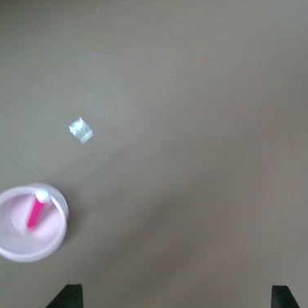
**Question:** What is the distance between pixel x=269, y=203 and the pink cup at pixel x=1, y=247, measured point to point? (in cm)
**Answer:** 44.0 cm.

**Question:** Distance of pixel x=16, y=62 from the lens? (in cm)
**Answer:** 51.4 cm.

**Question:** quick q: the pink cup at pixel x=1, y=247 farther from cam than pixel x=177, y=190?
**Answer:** Nope.

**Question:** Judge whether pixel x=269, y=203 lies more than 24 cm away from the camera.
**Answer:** Yep.

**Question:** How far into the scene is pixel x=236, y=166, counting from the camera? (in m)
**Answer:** 0.571 m.

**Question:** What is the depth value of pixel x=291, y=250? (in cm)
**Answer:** 58.7 cm.

